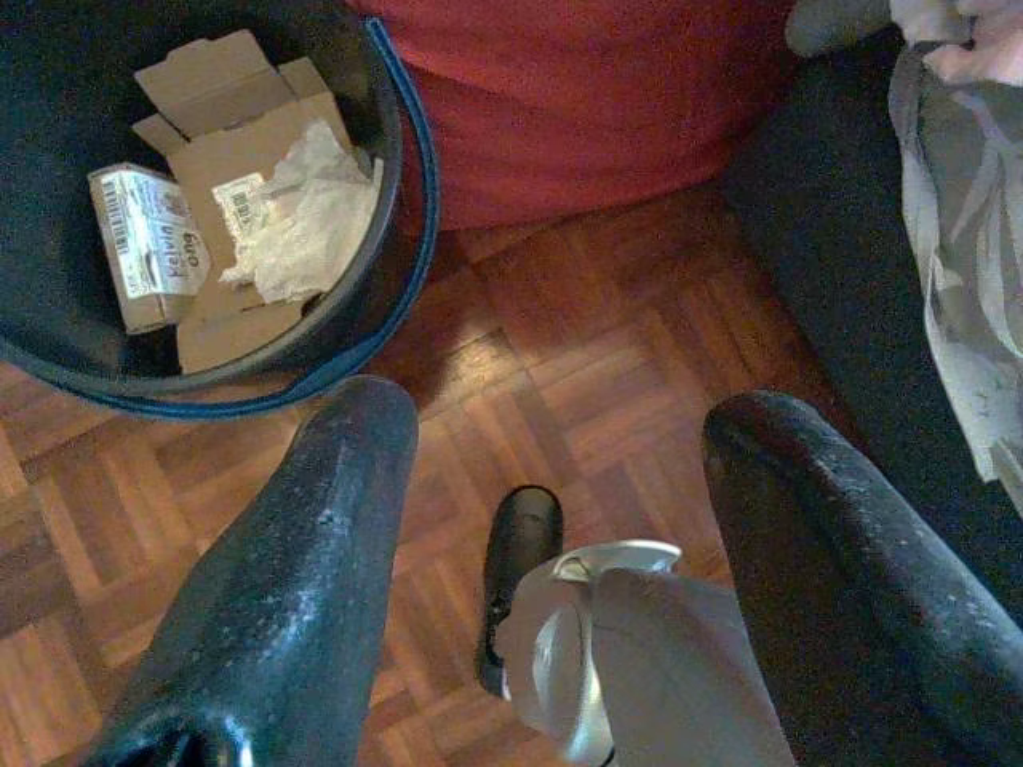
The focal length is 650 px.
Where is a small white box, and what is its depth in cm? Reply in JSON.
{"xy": [149, 243], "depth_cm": 49.7}
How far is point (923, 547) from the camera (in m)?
0.063
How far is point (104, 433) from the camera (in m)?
0.639
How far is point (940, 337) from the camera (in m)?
0.440
